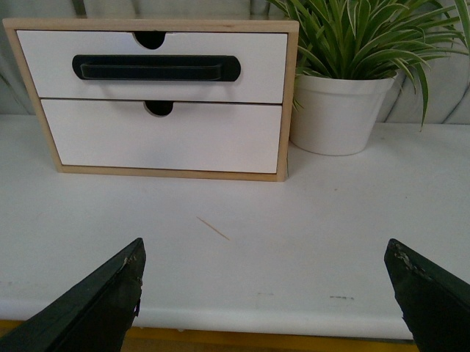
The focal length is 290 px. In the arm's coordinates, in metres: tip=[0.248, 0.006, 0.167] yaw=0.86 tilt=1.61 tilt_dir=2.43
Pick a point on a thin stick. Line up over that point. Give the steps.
Thin stick: pixel (214, 228)
Going straight down, the gripper lands: below the image
Gap right in the image ≈ -0.036 m
Gap up in the image ≈ 0.200 m
Image right, in the arm's axes = (cos(yaw), sin(yaw)) = (cos(0.86), sin(0.86)) = (0.652, 0.758)
Image up, in the arm's axes = (-sin(yaw), cos(yaw)) = (-0.758, 0.652)
Move = gap right × image right + gap up × image up = -0.036 × (0.652, 0.758) + 0.200 × (-0.758, 0.652) = (-0.175, 0.103) m
Target = tip + move = (0.248, 0.006) + (-0.175, 0.103) = (0.073, 0.109) m
Length of the move = √((-0.175)² + 0.103²) = 0.203 m
Lined up before moving (within 0.02 m)? 0.203 ≥ 0.02, so no
